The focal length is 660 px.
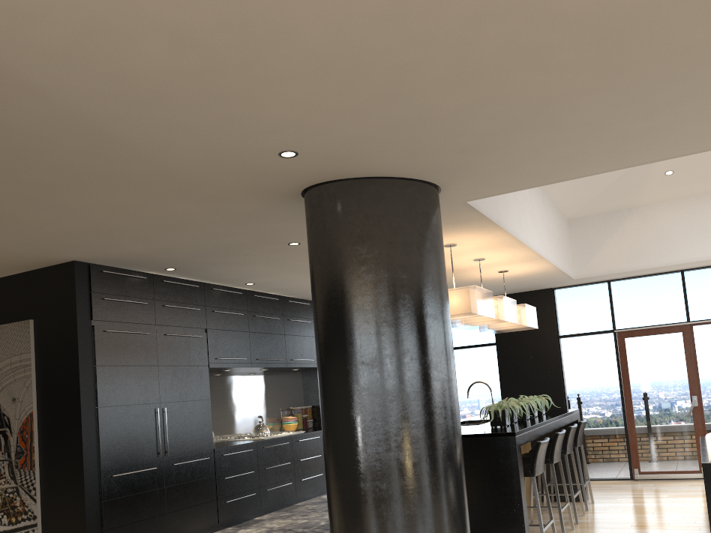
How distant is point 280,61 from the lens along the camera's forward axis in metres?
2.61

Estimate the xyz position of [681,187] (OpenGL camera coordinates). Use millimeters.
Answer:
(3967, 951, -8145)

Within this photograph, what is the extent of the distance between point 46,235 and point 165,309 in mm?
1736

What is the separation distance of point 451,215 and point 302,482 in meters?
4.28

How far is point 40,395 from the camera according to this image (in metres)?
5.46

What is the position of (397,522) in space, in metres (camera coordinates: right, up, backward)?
(0.24, -1.45, -3.64)

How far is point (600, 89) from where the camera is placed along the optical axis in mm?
3076

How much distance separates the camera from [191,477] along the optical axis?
20.2 feet

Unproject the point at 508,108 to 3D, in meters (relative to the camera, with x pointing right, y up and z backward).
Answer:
(0.72, 0.74, -3.20)

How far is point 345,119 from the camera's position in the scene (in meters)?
3.18

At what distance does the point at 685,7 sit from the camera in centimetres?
246

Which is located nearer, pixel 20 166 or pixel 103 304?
pixel 20 166

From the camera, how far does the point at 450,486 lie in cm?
381

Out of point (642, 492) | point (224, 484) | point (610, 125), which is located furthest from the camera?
point (642, 492)

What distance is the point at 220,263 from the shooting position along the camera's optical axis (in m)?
6.05

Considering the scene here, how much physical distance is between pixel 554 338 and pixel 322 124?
22.9 ft

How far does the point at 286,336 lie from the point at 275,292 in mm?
566

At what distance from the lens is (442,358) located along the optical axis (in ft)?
13.0

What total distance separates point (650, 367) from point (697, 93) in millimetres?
6350

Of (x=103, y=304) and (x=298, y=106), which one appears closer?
(x=298, y=106)

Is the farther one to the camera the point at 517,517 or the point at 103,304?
the point at 103,304

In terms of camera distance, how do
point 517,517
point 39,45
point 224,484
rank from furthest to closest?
1. point 224,484
2. point 517,517
3. point 39,45

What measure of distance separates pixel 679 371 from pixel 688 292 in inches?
41.3
